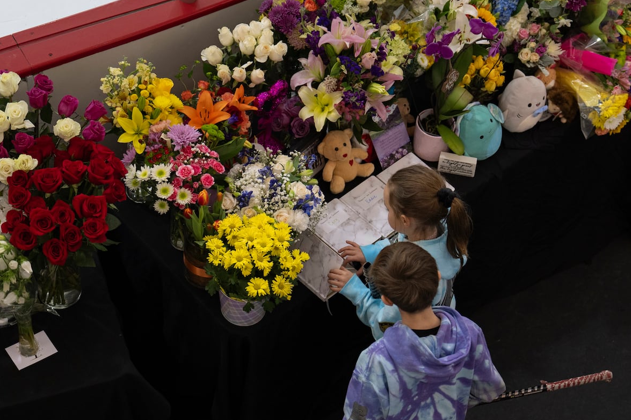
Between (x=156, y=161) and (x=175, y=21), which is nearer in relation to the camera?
(x=156, y=161)

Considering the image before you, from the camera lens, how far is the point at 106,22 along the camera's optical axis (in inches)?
94.9

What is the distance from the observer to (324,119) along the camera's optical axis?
2209mm

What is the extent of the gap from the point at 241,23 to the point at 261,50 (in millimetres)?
273

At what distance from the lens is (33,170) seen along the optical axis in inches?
72.7

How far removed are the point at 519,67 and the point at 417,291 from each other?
4.38ft

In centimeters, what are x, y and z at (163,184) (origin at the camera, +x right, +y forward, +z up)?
(-40, 198, 7)

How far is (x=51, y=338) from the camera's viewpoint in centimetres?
206

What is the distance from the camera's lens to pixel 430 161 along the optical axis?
2.64 m

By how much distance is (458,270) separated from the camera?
2.18 meters

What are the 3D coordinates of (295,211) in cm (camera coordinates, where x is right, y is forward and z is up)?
(-6, 207, 0)

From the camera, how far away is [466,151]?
2.62m

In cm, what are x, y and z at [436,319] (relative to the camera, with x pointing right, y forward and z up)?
(30, 186, -27)

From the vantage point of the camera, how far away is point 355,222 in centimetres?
238

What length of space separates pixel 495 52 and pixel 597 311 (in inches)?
51.5

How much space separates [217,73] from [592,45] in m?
1.45

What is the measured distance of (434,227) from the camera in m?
2.10

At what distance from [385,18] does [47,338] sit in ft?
4.91

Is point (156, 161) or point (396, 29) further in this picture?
point (396, 29)

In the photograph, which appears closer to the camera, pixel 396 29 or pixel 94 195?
pixel 94 195

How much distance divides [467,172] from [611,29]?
839 millimetres
